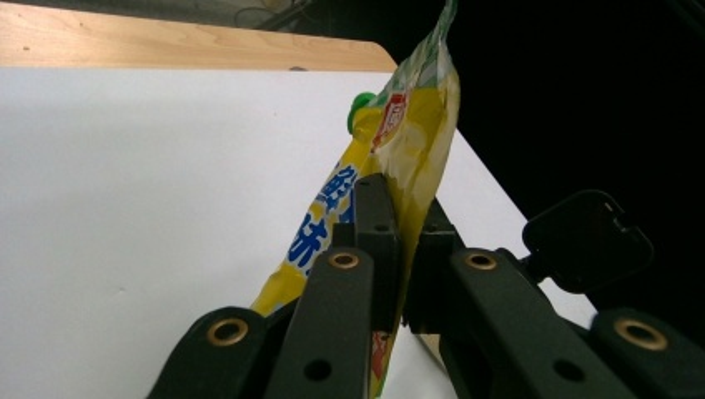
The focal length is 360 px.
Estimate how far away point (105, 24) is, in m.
0.313
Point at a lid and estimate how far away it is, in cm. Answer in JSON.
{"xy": [586, 241], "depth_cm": 28.5}
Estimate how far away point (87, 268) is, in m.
0.193
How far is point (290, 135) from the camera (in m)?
0.344
